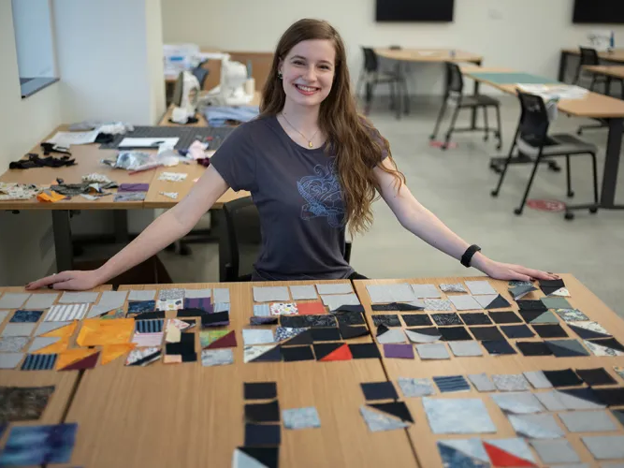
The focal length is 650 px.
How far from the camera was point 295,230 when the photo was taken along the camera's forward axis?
1.96 m

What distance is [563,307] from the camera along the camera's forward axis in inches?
67.0

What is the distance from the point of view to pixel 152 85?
3729 mm

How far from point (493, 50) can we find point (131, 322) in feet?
28.3

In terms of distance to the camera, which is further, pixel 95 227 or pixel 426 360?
pixel 95 227

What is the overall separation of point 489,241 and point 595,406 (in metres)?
2.94

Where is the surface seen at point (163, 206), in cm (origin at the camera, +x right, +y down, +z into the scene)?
(-57, -11, 250)

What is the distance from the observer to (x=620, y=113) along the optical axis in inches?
176

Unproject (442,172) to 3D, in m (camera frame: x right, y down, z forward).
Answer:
(1.13, -0.53, 5.68)

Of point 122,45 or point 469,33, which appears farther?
point 469,33

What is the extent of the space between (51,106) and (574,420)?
119 inches

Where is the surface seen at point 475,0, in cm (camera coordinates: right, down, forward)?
(223, -317, 891)

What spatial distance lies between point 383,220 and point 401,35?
5.17 metres

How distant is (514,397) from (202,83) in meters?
3.91

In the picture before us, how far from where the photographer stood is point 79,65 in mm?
3559

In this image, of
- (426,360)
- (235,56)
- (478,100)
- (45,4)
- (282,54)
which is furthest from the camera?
(235,56)

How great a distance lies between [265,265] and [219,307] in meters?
0.42

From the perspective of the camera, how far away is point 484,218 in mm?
4587

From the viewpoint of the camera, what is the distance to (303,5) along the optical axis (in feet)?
28.1

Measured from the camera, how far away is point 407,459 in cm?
114

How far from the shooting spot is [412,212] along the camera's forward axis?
197 cm

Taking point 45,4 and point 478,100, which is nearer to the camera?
point 45,4

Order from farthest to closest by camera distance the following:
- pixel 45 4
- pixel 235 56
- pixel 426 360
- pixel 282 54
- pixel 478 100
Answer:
pixel 235 56 → pixel 478 100 → pixel 45 4 → pixel 282 54 → pixel 426 360
